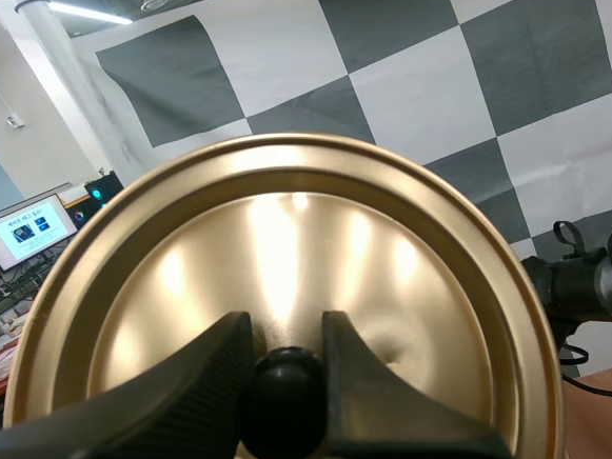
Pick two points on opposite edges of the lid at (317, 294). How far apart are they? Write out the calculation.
Physical size ≈ 16.2 cm
Opposite edges: (55, 268), (545, 318)
Size in the image = sqrt((545 - 55)^2 + (318 - 268)^2) = 493 px
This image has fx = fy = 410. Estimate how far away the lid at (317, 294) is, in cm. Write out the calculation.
Depth = focal length * physical size / size in the image = 410 * 16.2 / 493 = 13.5 cm
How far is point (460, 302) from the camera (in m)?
0.14
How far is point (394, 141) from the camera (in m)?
0.58
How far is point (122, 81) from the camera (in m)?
0.58
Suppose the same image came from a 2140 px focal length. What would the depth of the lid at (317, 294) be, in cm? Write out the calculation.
Depth = focal length * physical size / size in the image = 2140 * 16.2 / 493 = 70.3 cm
